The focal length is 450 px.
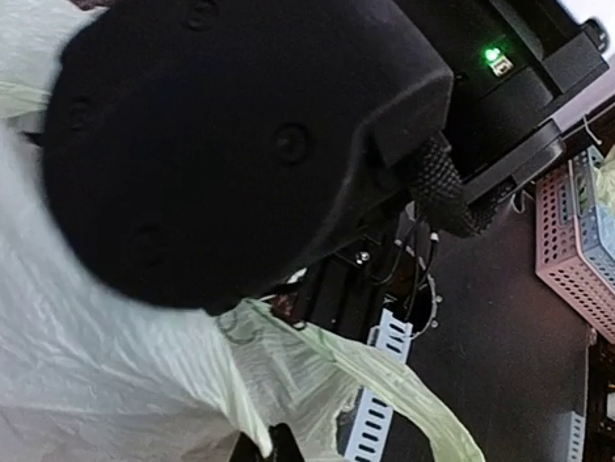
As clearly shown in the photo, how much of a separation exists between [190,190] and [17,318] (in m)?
0.114

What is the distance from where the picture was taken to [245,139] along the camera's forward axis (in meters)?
0.067

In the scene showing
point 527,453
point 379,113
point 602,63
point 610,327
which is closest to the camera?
point 379,113

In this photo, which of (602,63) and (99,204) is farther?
(602,63)

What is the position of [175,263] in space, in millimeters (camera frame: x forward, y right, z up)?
(70, -21, -5)

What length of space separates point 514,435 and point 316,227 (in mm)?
517

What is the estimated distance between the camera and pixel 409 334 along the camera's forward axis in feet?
1.411

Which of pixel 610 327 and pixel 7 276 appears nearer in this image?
pixel 7 276

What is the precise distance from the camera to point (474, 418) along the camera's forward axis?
43.2cm

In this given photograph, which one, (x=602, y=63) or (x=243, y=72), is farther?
(x=602, y=63)

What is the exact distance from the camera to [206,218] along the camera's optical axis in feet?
0.225

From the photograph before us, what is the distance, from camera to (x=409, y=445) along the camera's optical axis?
14.93 inches

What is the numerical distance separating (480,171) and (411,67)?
76mm

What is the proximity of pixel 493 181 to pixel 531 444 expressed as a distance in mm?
484

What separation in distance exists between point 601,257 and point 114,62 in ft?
1.984

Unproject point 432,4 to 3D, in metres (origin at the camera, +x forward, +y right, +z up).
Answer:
(0.126, 0.041, 0.070)

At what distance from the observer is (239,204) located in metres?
0.068

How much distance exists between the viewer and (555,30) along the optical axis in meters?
0.123

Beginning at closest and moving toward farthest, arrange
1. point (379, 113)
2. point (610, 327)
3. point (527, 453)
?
1. point (379, 113)
2. point (527, 453)
3. point (610, 327)

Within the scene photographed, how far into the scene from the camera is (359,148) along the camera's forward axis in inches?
2.58

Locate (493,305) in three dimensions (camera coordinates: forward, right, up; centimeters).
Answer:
(51.4, 22.8, -9.1)

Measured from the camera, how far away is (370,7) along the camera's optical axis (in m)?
0.064

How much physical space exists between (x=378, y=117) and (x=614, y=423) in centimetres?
73.2
